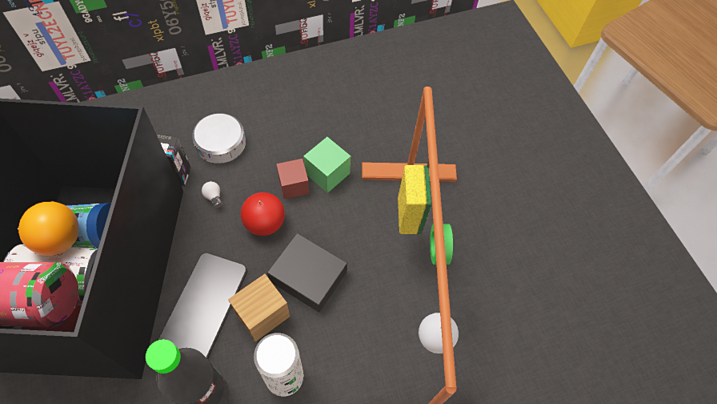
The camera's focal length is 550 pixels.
Looking at this photo, what's the depth of the bulb seen at [212, 193]?
Answer:
Its depth is about 879 mm.
Tell me the distance from the viewpoint to the bottle seen at [186, 375].
Answer:
Somewhere near 598 mm.
Find the distance between the spot at [362, 116] and the bottle seen at [186, 375].
Answer:
My estimate is 559 mm.
How far does the block seen at [293, 179] lie from the point of view of this shot?
Answer:
Roughly 877 mm.
depth of the spot at [246, 80]
Answer:
Close to 1024 mm.
